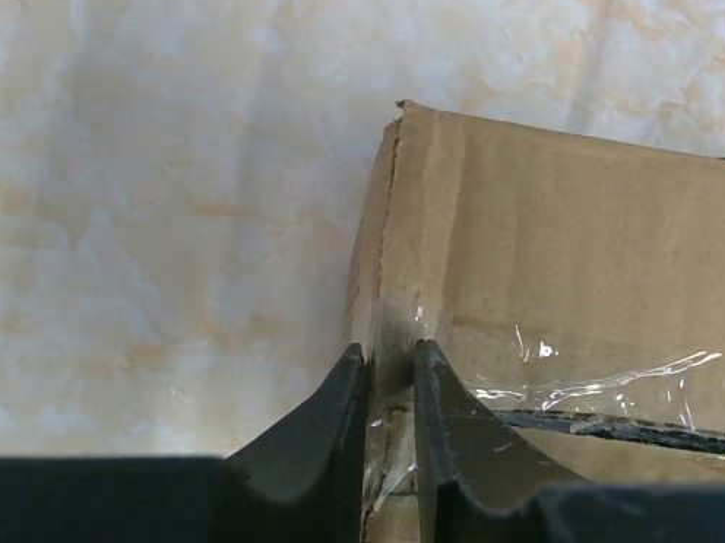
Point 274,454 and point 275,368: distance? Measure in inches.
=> Point 274,454 and point 275,368 are 9.0 in apart.
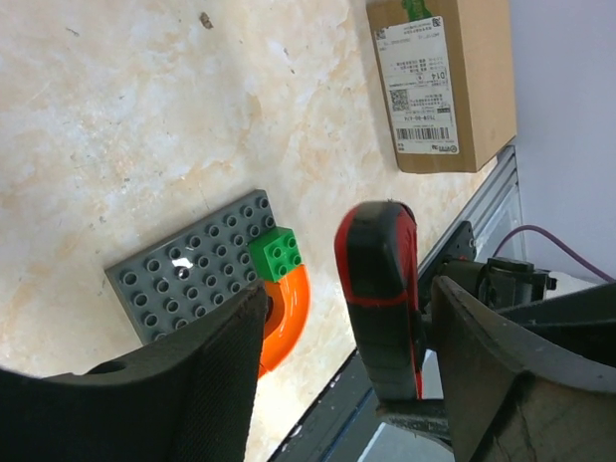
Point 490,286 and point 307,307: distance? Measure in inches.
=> Point 490,286 and point 307,307 are 10.1 in apart.
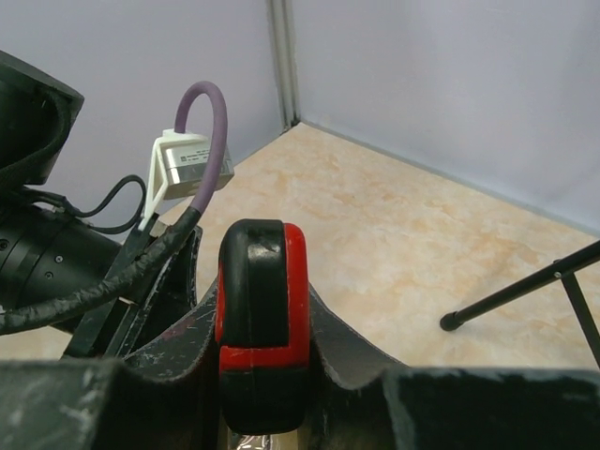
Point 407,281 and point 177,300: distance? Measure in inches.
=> Point 407,281 and point 177,300 are 14.4 in apart.
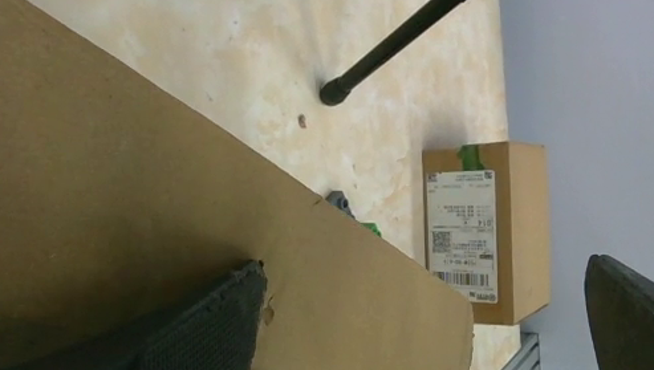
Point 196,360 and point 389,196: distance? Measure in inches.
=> Point 196,360 and point 389,196 are 17.3 in apart.
